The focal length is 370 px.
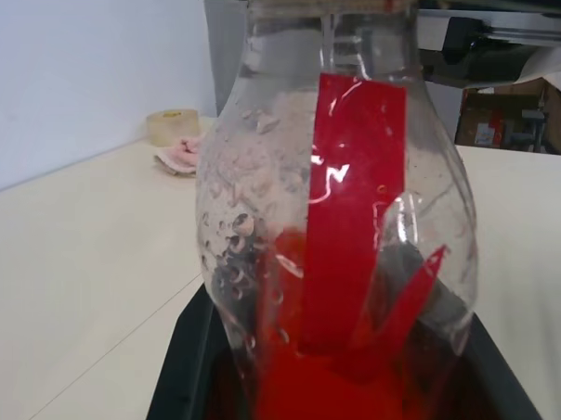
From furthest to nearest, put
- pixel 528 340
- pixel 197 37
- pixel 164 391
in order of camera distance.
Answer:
pixel 197 37 > pixel 528 340 > pixel 164 391

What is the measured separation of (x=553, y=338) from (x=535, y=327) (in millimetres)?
13

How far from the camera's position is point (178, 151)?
0.60m

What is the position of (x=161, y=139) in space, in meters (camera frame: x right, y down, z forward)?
(-0.244, -0.144, 0.747)

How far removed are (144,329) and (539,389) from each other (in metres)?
0.28

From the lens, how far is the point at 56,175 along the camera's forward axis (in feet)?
2.04

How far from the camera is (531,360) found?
250mm

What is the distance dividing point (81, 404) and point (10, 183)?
1.586ft

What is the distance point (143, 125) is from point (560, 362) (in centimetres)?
77.0

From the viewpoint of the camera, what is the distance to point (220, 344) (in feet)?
0.21

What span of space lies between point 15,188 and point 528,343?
69.8cm

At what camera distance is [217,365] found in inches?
2.45

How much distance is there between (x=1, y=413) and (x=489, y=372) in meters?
0.30

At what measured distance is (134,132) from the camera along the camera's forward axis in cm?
75.8

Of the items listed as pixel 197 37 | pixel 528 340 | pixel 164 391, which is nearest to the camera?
pixel 164 391

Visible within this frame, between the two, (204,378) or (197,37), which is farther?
(197,37)

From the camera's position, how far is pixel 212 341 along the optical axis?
64 millimetres

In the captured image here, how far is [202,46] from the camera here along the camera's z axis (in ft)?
2.90

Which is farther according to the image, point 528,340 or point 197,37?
point 197,37

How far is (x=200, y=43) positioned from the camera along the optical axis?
874 millimetres

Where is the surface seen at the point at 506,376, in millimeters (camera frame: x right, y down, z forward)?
(39, 29, 62)

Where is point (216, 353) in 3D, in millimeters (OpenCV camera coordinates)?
(-11, 25, 62)
